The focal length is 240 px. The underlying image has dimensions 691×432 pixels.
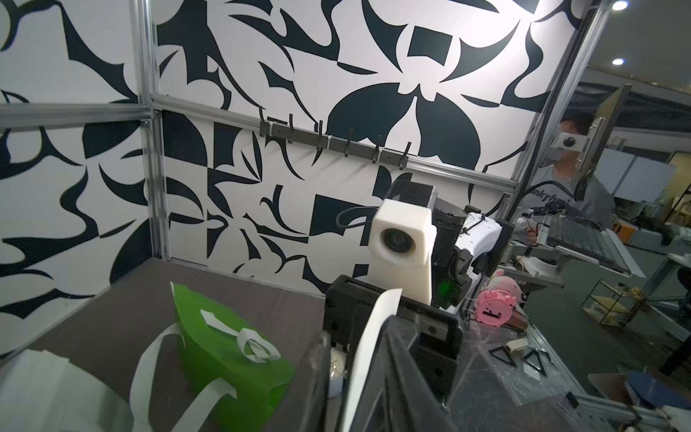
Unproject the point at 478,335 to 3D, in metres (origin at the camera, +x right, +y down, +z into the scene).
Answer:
(0.395, 0.374, 0.757)

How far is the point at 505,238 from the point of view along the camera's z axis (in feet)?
1.535

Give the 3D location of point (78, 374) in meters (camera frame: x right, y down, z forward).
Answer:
(-0.315, 0.179, 0.278)

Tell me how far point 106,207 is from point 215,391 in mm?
610

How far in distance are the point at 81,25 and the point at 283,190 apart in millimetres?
513

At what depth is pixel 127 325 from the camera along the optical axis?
0.564 m

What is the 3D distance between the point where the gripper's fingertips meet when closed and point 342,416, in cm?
4.4

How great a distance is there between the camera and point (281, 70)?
62.0 centimetres

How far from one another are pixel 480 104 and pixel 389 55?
0.844 ft

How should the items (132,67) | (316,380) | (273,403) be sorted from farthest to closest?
(132,67) → (273,403) → (316,380)

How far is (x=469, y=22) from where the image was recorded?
0.556 metres

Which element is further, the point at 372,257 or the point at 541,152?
the point at 541,152

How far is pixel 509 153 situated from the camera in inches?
25.58

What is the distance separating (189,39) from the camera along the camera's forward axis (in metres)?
0.611

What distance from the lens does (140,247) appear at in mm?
746

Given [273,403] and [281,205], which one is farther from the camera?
[281,205]

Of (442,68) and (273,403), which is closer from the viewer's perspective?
(273,403)

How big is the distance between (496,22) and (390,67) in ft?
0.826

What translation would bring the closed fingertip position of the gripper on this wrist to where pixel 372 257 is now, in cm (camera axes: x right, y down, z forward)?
(1.5, -1.8, 7.8)

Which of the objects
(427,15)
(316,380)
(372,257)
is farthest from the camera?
(427,15)

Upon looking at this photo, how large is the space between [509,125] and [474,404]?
25.37 inches

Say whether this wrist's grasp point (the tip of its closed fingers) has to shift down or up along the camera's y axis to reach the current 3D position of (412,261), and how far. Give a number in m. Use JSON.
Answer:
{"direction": "up", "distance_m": 0.021}

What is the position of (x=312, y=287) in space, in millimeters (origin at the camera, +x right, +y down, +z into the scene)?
(-137, 262, 847)

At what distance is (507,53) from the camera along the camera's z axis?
0.572 meters

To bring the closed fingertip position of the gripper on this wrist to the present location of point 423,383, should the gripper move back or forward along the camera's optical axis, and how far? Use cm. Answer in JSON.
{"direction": "back", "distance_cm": 2.8}

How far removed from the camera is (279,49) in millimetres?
605

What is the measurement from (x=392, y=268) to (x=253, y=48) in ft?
2.185
